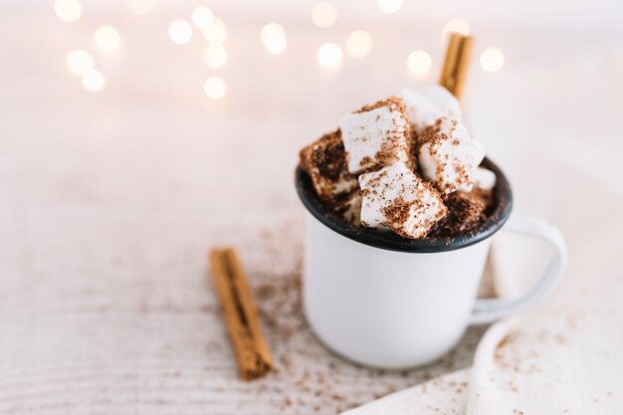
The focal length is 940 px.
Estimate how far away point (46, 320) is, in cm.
40.4
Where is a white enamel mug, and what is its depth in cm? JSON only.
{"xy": [407, 285], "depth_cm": 36.1}
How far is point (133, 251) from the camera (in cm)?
44.9
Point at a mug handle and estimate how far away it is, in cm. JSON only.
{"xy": [541, 284], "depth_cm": 39.3}
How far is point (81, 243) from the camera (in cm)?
45.0
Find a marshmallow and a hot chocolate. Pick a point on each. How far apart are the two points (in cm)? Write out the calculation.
Marshmallow: at (399, 201), depth ≈ 33.4 cm
Hot chocolate: at (403, 168), depth ≈ 33.7 cm
Offset in the image plane ≈ 1.2 cm
Depth offset = 33.7 - 33.4 = 0.3 cm
Straight-line distance = √(offset in the image plane² + depth offset²) = √(1.2² + 0.3²) = 1.2 cm
